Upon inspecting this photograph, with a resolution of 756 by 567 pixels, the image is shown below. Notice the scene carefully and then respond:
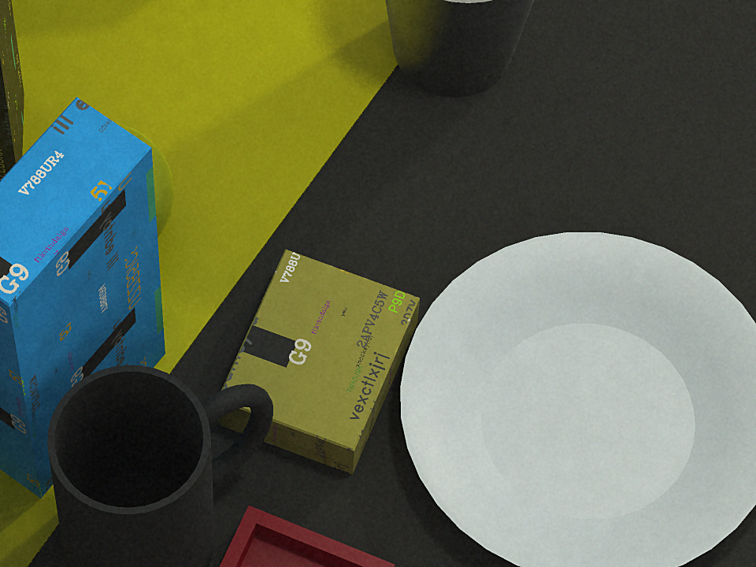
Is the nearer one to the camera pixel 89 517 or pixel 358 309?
pixel 89 517

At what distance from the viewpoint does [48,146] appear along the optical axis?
127.6cm

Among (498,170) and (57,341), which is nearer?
(57,341)

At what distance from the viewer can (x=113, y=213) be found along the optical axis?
1285 mm

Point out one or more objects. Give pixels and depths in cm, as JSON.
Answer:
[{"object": "box", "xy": [72, 276], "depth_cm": 128.7}]

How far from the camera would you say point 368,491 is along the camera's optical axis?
1428 millimetres

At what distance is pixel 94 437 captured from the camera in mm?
1375

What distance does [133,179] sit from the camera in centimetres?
128.2

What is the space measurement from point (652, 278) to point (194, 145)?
0.741ft

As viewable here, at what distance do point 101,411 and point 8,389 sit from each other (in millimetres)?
47

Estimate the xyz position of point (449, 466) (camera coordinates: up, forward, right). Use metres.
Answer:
(-0.082, 1.418, 0.032)

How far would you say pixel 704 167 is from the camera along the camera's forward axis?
1507 mm

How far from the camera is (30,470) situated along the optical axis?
1.396 meters

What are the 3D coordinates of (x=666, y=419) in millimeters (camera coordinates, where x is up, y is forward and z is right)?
(-62, 1444, 131)

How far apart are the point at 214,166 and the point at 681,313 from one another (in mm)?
230

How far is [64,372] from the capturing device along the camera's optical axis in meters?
1.347

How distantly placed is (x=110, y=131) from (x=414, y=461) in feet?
0.746
